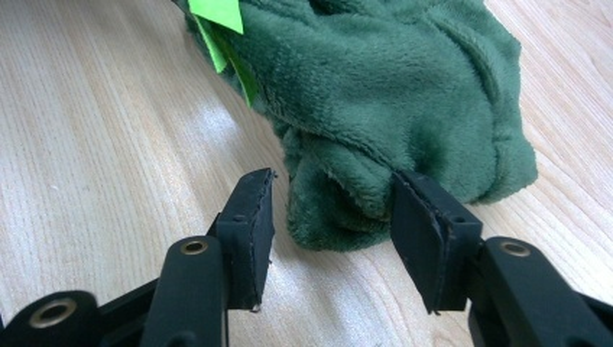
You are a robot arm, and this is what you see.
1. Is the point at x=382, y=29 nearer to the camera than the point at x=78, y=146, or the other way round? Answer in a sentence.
The point at x=382, y=29 is closest.
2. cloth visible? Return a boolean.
true
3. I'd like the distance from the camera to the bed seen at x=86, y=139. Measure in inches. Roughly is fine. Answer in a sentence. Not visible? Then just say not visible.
not visible
